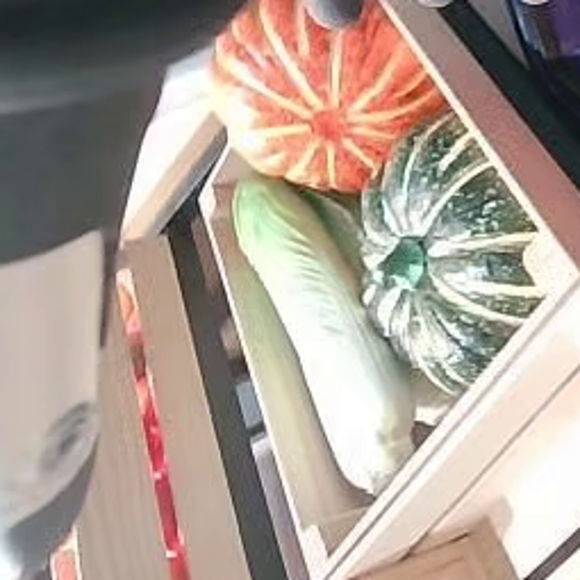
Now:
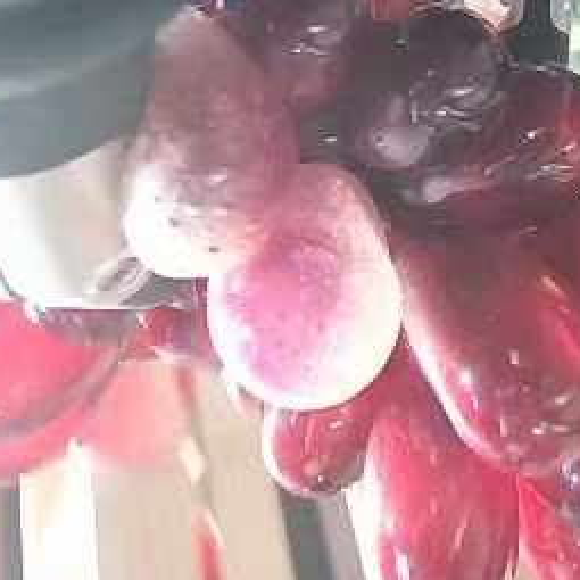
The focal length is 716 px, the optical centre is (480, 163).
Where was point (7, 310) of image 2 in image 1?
out of view
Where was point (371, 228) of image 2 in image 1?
out of view
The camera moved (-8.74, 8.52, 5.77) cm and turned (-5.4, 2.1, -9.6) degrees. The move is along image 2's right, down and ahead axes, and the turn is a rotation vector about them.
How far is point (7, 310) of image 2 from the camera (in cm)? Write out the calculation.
Match in image 1: out of view, so can't triangulate
Depth by eye ~ 9.9 cm
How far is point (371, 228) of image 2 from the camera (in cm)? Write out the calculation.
Match in image 1: out of view, so can't triangulate
Depth by eye ~ 8.0 cm
